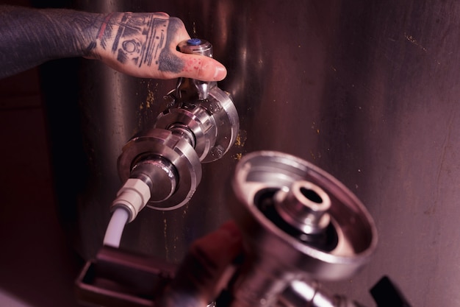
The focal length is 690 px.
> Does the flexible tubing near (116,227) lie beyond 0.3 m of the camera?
yes
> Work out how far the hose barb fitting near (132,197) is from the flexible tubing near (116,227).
around 0.031 m
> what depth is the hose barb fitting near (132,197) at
around 0.614 m
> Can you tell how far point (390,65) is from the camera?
around 0.612 m
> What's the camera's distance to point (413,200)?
around 0.667 m
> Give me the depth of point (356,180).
around 0.671 m
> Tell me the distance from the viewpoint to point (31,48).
around 0.746 m
